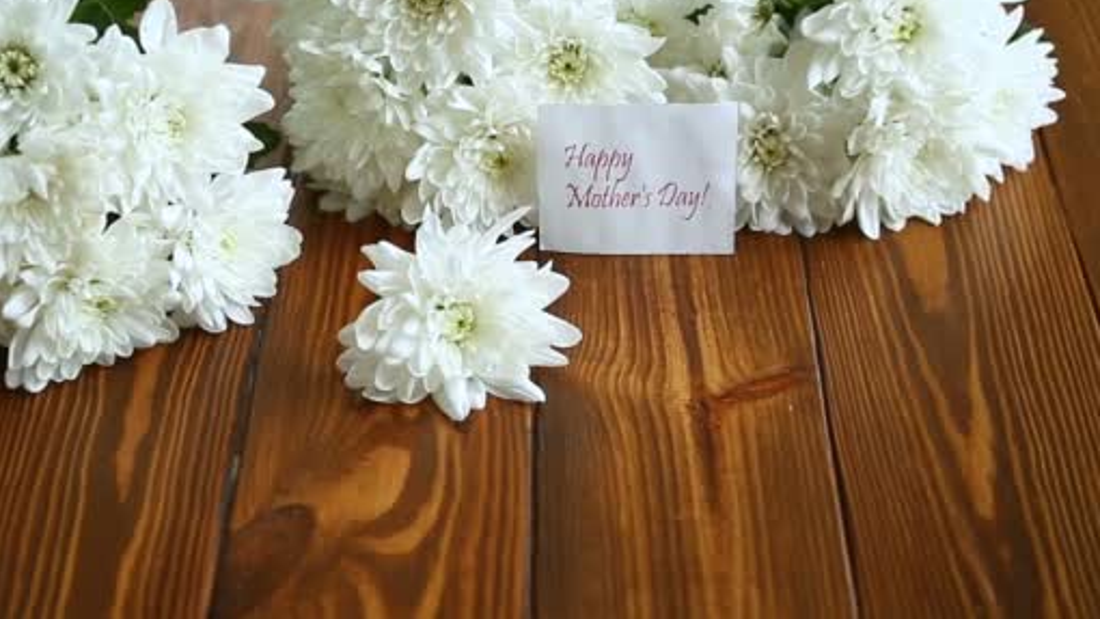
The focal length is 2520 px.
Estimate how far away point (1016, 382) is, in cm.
85.0
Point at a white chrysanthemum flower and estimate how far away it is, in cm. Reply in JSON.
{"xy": [456, 320], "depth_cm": 83.3}
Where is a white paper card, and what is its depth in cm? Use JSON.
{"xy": [637, 177], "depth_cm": 89.9}
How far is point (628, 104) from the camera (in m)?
0.888
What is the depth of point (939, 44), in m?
0.860
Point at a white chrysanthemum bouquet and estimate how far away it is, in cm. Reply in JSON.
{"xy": [65, 190], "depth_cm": 81.1}
